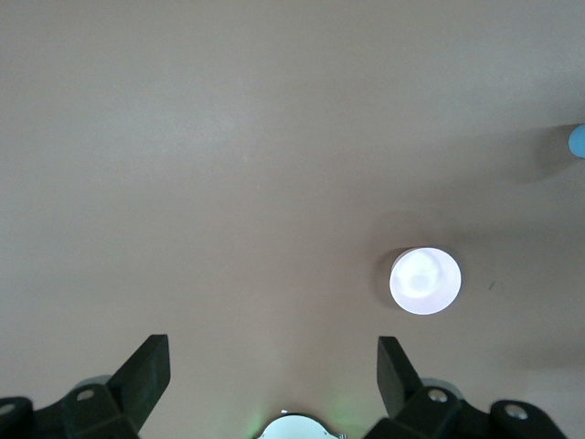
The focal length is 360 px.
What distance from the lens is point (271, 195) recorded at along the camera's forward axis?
2.047ft

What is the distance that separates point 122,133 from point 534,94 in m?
0.695

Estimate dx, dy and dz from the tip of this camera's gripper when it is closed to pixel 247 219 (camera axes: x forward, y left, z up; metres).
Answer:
(0.470, 0.076, 0.070)

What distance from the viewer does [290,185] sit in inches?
24.38

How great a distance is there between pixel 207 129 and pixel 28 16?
34.1 cm

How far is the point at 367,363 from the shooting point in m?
0.681

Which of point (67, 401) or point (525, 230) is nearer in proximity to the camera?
point (67, 401)

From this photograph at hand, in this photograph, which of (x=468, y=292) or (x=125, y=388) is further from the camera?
(x=468, y=292)

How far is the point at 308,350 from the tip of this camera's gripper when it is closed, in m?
0.549

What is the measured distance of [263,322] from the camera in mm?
673

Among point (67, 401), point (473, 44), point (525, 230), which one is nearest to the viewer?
point (67, 401)

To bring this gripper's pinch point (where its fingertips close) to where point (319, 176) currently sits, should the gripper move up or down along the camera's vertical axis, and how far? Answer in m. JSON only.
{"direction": "up", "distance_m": 0.143}

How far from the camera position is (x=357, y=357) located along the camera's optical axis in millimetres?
679

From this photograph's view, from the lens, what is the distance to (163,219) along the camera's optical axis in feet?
2.102

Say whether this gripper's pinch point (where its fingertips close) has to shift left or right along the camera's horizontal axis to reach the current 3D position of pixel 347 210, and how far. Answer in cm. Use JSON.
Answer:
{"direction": "right", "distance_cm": 10.2}

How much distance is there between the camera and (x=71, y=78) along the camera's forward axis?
0.599 metres

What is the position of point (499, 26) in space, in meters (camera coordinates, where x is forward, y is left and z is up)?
(0.554, -0.322, 0.312)

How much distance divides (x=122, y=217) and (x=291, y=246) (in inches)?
12.34

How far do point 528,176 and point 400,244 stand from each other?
24.2 cm

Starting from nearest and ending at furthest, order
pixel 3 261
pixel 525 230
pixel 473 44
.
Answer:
pixel 473 44
pixel 525 230
pixel 3 261

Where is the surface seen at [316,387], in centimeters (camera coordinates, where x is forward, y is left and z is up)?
(69.6, -4.2, -32.3)

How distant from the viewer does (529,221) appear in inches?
24.14

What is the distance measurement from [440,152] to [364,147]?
5.05 inches

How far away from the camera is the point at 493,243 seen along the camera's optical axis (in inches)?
24.56

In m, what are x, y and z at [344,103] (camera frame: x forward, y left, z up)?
(0.588, -0.081, 0.199)

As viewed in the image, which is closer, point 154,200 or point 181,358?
point 154,200

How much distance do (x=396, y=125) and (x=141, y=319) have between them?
59.1cm
